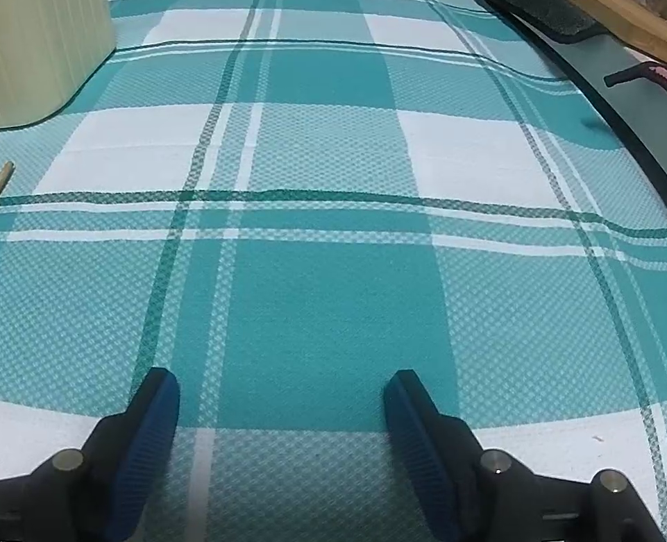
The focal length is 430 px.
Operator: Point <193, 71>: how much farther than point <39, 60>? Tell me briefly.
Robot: Depth-wise, point <193, 71> exceeds point <39, 60> by 6.3 cm.
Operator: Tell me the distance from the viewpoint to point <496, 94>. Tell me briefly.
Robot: Point <496, 94> appears at a camera distance of 25.0 cm.
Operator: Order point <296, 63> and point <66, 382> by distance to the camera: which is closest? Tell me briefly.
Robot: Comparing point <296, 63> and point <66, 382>, the smaller distance from the camera belongs to point <66, 382>.
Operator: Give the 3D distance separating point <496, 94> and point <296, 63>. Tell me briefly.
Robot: Point <496, 94> and point <296, 63> sit about 13.2 cm from each other.
